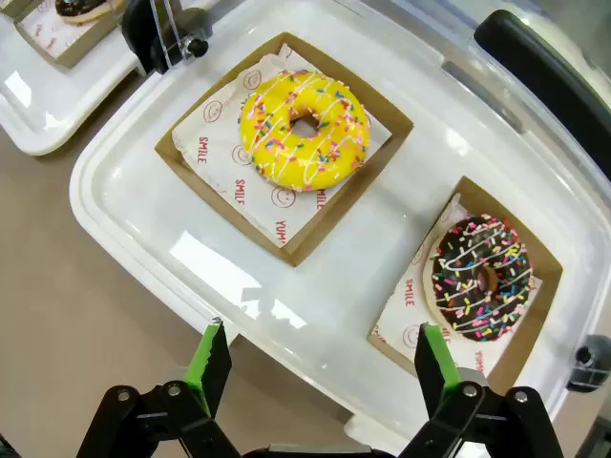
need distance pixel 410,152 to pixel 528,336
Measure in inches. A rough figure will do.
Answer: 7
Judging by depth only, is pixel 221,410 nearer to the viewer than pixel 410,152?
Answer: yep
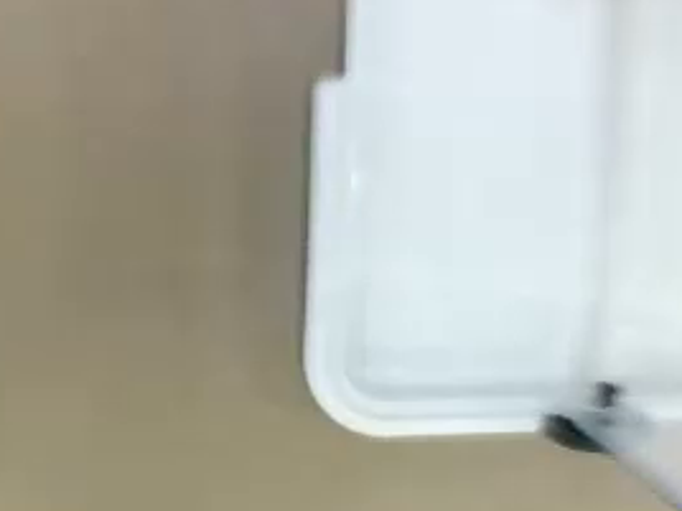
need distance pixel 243,102 to pixel 108,408
Measure in inches. A rough figure will do.
Answer: 7
